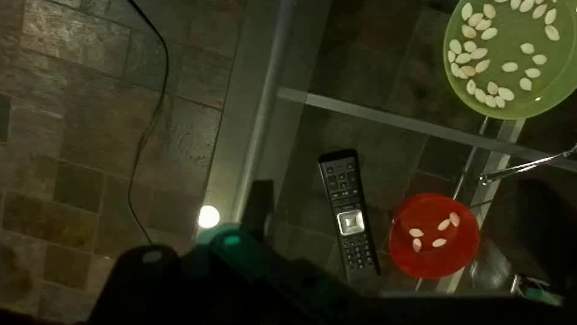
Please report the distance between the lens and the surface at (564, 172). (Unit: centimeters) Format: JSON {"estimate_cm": 59.6}
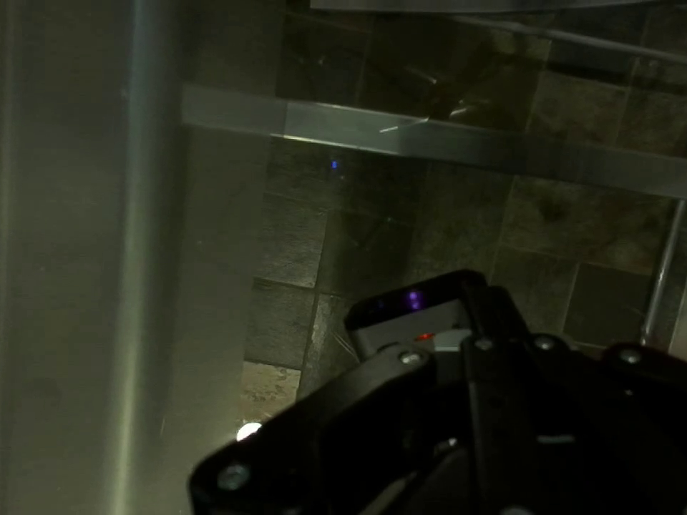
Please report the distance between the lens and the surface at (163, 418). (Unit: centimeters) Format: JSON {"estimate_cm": 23.8}
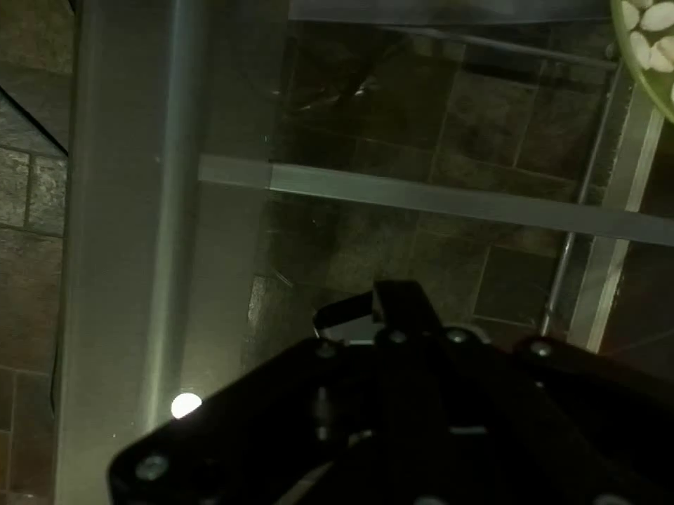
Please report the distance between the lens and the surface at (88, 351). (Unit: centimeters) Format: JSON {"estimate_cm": 28.6}
